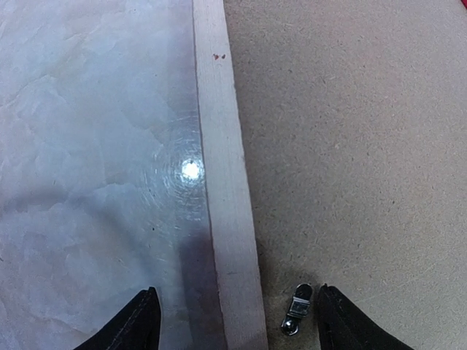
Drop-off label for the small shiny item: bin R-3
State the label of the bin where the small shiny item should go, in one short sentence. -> The small shiny item should go in bin R-3.
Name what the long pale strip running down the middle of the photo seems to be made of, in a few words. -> Light-coloured wood
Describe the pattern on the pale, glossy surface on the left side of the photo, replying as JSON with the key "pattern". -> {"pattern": "marble-like veins"}
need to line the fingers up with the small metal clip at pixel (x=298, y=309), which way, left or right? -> right
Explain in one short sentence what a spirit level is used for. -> A spirit level is used to check whether a surface is perfectly horizontal or vertical.
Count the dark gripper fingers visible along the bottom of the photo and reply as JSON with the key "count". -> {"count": 2}
